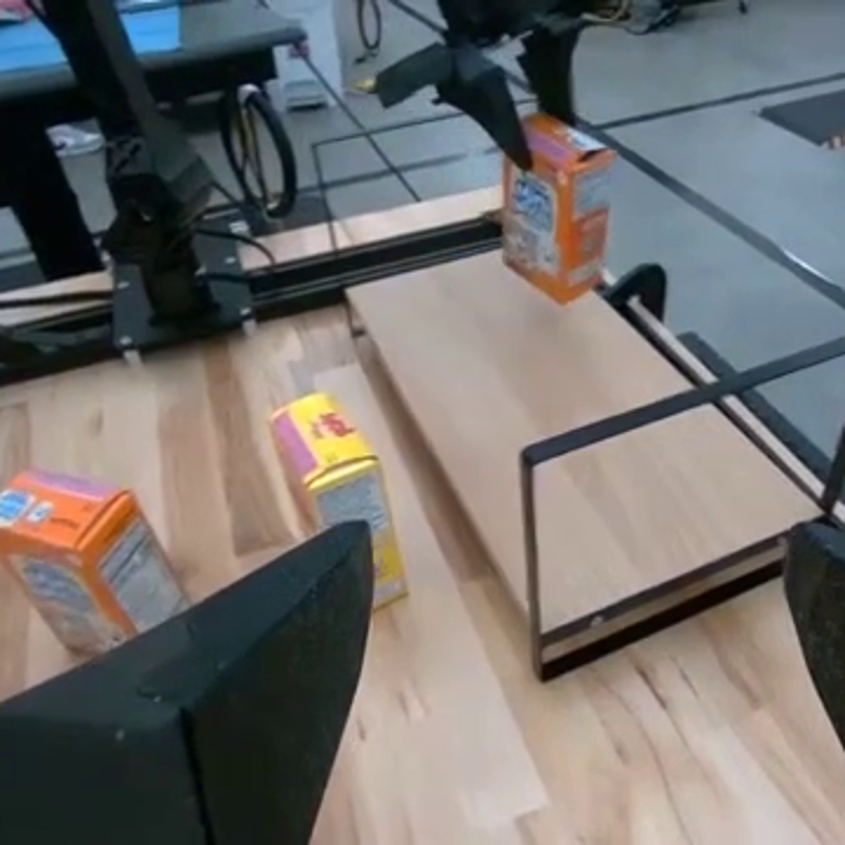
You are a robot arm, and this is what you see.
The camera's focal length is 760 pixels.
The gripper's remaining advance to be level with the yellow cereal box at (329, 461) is 28.0 cm.
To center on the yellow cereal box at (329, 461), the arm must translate left.
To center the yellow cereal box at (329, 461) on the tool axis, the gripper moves 11.0 cm left and 10.2 cm down.
